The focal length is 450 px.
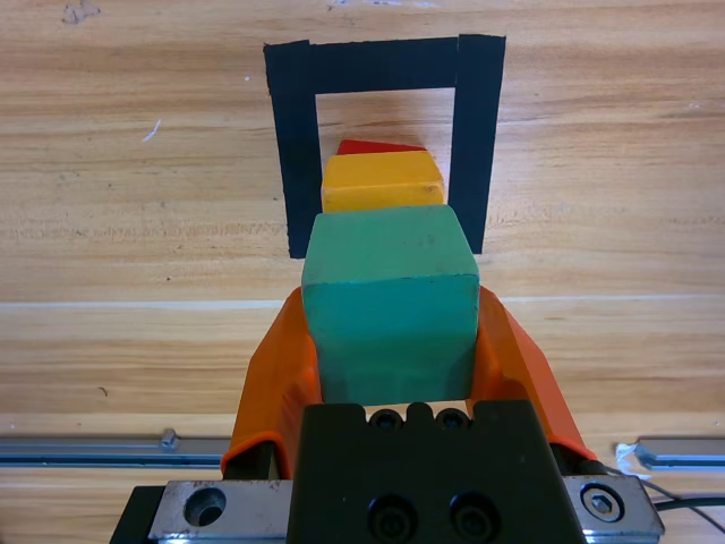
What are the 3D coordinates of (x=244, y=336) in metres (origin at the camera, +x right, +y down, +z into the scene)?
(-0.071, 0.037, 0.269)

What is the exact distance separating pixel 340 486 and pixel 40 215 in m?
0.245

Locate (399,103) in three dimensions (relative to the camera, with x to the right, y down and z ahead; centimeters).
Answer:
(1.7, -7.7, 20.0)

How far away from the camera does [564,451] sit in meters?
0.084

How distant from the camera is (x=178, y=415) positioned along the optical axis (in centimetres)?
30.5

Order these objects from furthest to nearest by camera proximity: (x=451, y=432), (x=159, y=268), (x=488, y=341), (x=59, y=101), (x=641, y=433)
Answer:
(x=641, y=433) → (x=159, y=268) → (x=59, y=101) → (x=488, y=341) → (x=451, y=432)

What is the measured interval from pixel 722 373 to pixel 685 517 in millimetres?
151

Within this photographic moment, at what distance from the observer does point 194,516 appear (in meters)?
0.075

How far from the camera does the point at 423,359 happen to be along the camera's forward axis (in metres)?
0.116

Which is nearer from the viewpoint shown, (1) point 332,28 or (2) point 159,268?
(1) point 332,28

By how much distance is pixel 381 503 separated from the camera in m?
0.065

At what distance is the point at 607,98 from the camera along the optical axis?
0.196m

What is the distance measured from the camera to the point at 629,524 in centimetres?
6.9

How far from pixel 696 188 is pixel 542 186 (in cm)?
7.5

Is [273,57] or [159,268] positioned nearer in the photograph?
[273,57]

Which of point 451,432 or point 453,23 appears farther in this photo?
point 453,23

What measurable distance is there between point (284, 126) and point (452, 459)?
0.578ft

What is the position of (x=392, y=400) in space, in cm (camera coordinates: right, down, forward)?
(0.9, 3.5, 12.3)

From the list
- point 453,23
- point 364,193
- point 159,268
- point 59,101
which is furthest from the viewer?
point 159,268

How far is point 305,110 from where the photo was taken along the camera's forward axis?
0.203 metres

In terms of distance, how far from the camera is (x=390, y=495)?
65mm

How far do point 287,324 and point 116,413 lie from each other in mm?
255

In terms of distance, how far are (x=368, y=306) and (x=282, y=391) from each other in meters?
0.028
